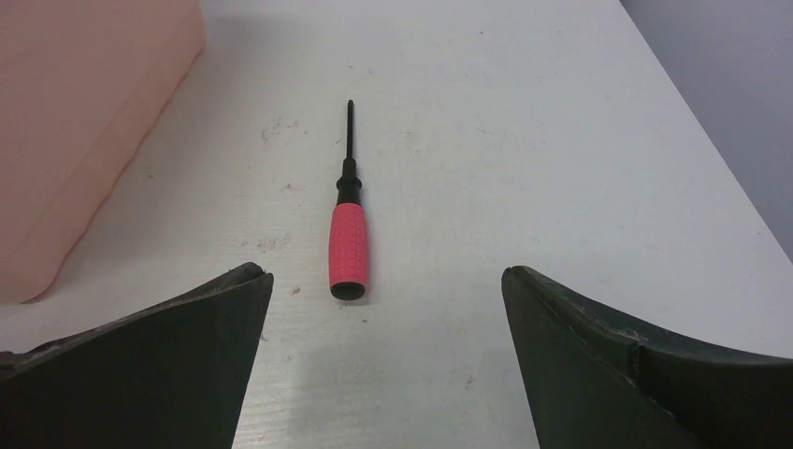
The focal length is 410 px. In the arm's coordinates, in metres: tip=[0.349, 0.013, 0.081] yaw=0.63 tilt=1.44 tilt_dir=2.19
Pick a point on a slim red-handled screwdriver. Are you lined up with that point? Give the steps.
Slim red-handled screwdriver: at (348, 248)
Spot straight below the gripper: (380, 337)
Offset right in the picture ≈ -0.019 m
Offset up in the picture ≈ 0.042 m
Picture right, in the arm's axes = (cos(yaw), sin(yaw)) = (cos(0.63), sin(0.63)) = (0.808, 0.589)
Picture up, in the arm's axes = (-sin(yaw), cos(yaw)) = (-0.589, 0.808)
Move = offset right * picture right + offset up * picture up = -0.019 * (0.808, 0.589) + 0.042 * (-0.589, 0.808) = (-0.040, 0.023) m
New position = tip + move = (0.349, 0.013) + (-0.040, 0.023) = (0.309, 0.036) m
Length of the move = sqrt((-0.040)^2 + 0.023^2) = 0.046 m
Lined up (within 0.02 m)? 0.046 >= 0.02, so no
